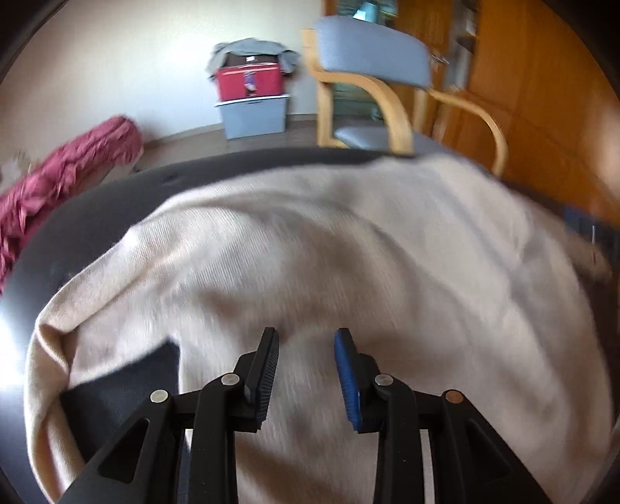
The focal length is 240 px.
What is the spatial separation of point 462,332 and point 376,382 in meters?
0.097

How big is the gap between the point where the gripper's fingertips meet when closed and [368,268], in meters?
0.058

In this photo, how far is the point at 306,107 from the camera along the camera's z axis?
2.001 m

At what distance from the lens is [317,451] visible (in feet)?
0.279

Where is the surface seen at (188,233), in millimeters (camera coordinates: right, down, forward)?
(-82, -26, 152)

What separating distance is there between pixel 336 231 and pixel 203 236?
0.091 metres

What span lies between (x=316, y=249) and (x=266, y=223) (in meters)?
0.037

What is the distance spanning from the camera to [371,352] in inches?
4.65

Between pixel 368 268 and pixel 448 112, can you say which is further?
pixel 448 112

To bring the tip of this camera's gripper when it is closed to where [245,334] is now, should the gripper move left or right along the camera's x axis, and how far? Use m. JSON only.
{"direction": "left", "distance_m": 0.030}

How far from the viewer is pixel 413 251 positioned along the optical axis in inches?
6.57

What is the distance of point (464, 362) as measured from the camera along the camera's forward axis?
4.59 inches

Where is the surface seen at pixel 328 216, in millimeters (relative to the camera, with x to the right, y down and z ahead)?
(17, -40, 171)

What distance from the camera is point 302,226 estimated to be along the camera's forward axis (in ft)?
0.521

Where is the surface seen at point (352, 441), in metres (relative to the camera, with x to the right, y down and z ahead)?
(0.022, 0.079, 0.089)

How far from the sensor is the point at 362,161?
28.7 centimetres

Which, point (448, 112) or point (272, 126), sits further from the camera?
point (272, 126)

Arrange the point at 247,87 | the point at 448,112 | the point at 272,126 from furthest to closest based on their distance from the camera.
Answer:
the point at 272,126, the point at 247,87, the point at 448,112

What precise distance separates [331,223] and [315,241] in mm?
24

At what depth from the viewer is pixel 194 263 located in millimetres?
139

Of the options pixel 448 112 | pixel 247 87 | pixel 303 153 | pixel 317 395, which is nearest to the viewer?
pixel 317 395

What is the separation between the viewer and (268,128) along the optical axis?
1755mm

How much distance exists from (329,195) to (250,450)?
0.601 feet

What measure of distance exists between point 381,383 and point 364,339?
4.9 cm

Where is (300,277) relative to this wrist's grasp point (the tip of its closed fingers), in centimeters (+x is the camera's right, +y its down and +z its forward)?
(-0.3, -3.1, 0.5)

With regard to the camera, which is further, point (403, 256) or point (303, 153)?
point (303, 153)

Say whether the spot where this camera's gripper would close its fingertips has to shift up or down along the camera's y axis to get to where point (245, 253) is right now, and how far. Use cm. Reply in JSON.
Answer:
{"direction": "up", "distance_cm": 4.5}
